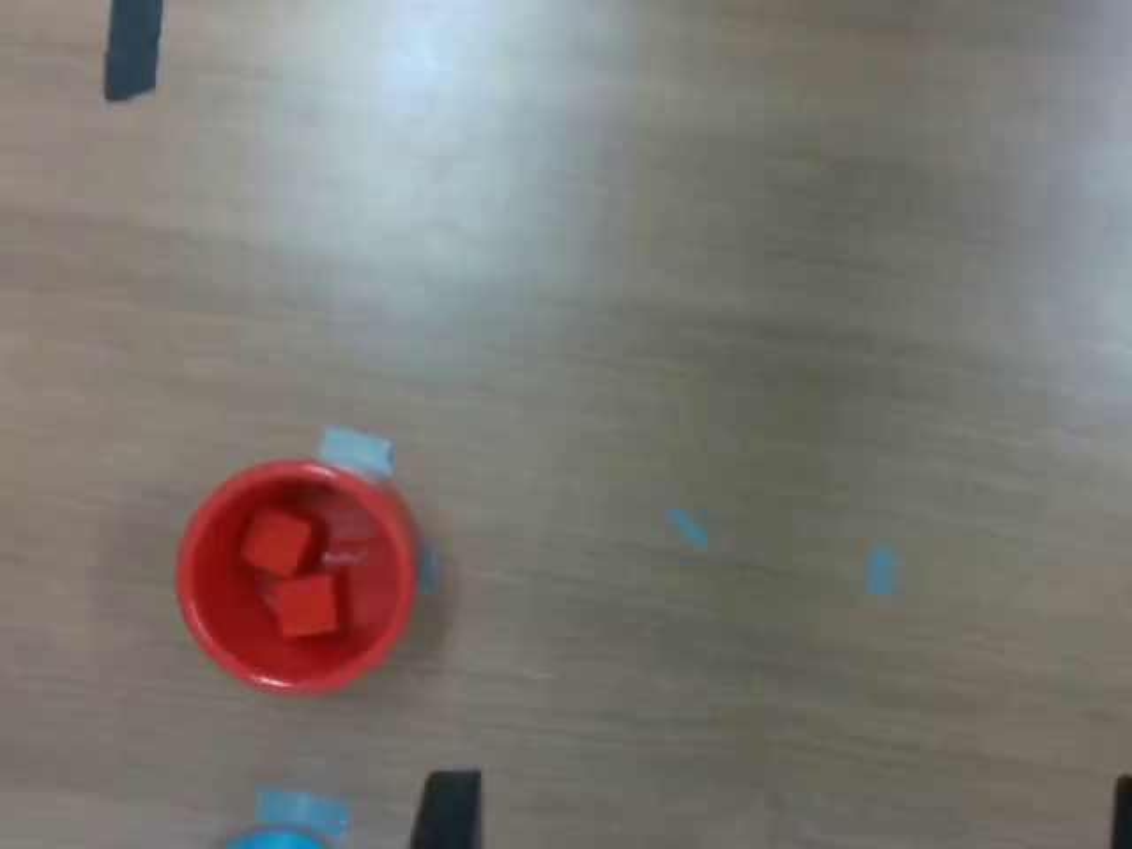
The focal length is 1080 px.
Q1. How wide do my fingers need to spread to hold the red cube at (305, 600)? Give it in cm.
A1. 2.8cm

